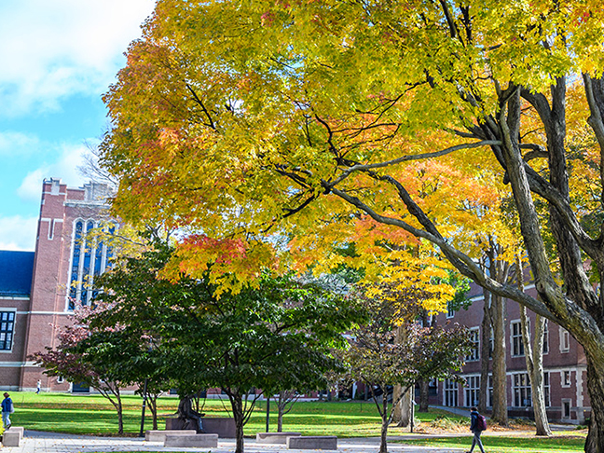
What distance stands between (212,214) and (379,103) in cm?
352

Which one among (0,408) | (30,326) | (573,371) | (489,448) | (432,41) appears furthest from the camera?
(30,326)

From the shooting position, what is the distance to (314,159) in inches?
422

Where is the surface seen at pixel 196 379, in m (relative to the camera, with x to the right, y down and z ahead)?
(-2.04, 2.95, 13.00)

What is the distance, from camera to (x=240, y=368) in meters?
12.8

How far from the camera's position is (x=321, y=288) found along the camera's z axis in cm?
1425

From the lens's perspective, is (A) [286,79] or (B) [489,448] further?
(B) [489,448]

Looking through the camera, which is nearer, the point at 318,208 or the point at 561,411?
the point at 318,208

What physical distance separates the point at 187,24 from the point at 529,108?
11.0 meters

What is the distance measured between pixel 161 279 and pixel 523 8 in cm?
839

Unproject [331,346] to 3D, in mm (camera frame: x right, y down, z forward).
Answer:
(620, 2533, 14322)

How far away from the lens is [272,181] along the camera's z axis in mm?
10544

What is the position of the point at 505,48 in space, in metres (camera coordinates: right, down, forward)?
(2.95, -2.57, 9.84)

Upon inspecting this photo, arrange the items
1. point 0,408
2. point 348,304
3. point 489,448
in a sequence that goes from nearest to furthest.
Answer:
point 348,304 → point 489,448 → point 0,408

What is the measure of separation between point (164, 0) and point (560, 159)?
7617 millimetres

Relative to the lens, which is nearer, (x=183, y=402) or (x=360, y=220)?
(x=360, y=220)

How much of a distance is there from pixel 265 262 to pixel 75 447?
1007 cm

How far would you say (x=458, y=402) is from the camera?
53.3 meters

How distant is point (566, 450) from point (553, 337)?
23.6 meters

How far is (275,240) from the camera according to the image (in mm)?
25566

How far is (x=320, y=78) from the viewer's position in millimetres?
11175

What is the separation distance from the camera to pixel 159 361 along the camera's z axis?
13.1 metres

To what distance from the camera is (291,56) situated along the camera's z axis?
11.9 meters
